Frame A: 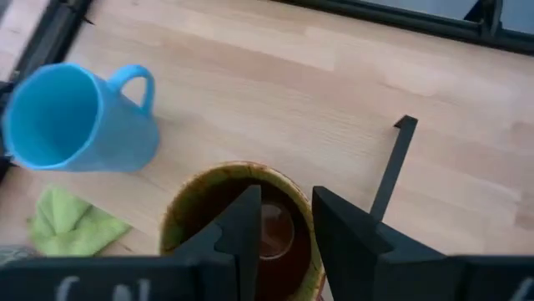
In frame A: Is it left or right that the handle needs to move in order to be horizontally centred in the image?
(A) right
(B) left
(A)

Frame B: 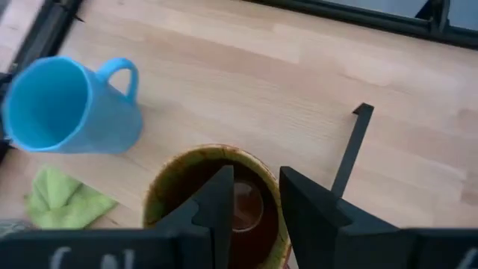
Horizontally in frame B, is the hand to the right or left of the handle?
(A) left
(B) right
(B)

